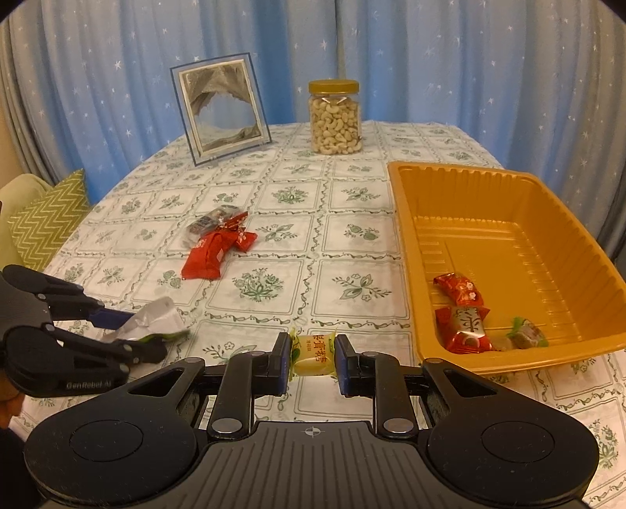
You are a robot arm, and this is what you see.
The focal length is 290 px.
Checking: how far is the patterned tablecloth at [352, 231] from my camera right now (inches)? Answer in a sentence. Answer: The patterned tablecloth at [352, 231] sits 13.2 inches from the camera.
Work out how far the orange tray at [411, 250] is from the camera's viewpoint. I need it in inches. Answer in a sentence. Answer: From the lens, the orange tray at [411, 250] is about 8.1 inches away.
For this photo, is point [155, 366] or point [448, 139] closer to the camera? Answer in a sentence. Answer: Of point [155, 366] and point [448, 139], nearest the camera position is point [155, 366].
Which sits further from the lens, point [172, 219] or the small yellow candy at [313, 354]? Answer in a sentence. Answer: Of the small yellow candy at [313, 354] and point [172, 219], the camera is farther from point [172, 219].
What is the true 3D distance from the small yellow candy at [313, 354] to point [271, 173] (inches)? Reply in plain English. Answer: Straight-line distance, the small yellow candy at [313, 354] to point [271, 173]: 15.8 inches.
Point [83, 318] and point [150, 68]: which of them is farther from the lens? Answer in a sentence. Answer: Of point [83, 318] and point [150, 68], the more remote from the camera is point [150, 68].
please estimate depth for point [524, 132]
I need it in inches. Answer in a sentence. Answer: Looking through the camera, point [524, 132] is about 26.2 inches away.
